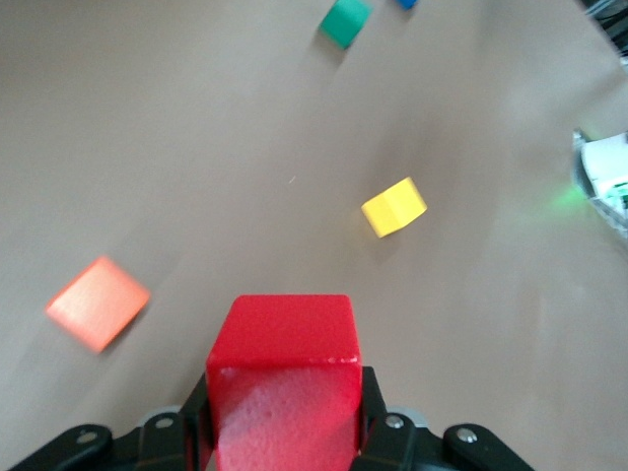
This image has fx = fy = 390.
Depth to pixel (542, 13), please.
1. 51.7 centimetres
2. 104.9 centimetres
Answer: 2
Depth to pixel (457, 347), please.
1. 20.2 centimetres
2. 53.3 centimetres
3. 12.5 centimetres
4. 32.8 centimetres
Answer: 2
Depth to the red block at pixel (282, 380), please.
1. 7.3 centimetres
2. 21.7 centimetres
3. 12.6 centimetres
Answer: 3
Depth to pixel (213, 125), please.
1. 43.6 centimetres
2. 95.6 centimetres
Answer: 1
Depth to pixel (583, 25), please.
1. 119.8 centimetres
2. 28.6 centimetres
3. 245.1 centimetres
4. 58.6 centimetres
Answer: 1
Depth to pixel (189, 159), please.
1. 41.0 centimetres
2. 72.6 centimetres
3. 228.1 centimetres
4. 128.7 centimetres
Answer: 1
